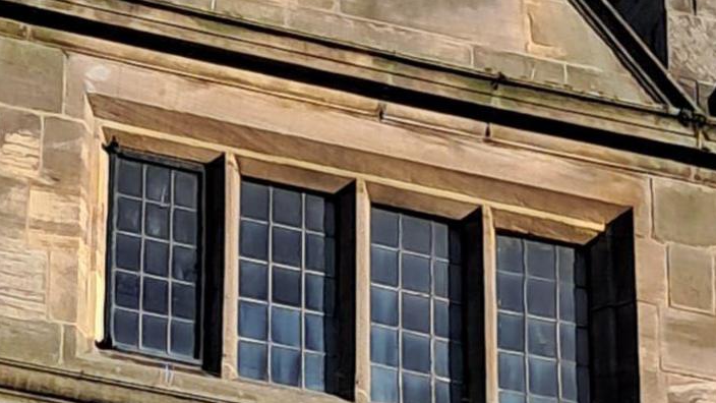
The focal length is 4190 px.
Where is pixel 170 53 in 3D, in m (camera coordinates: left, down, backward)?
(1.12, -0.89, -25.08)

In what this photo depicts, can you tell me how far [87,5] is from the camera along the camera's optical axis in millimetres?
24849

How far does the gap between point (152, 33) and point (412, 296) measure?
7.30ft

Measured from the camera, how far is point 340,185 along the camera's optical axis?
82.9 feet

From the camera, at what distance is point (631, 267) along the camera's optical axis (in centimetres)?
2576

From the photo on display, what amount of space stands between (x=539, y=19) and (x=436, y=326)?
233 centimetres

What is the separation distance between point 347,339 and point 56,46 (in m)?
2.44

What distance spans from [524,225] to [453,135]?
70 cm

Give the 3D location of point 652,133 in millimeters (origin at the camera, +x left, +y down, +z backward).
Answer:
(-1833, -421, -26123)

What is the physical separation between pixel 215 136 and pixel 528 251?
84.7 inches

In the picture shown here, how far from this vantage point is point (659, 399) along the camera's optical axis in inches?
998

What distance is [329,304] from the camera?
24932 millimetres

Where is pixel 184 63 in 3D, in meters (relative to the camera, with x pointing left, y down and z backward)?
(1.04, -0.82, -25.08)

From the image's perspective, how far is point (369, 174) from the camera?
2536cm

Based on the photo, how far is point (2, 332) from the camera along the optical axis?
23.7 m

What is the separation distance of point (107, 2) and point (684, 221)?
3921 mm

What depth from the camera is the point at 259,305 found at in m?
24.8

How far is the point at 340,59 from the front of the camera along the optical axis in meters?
25.4
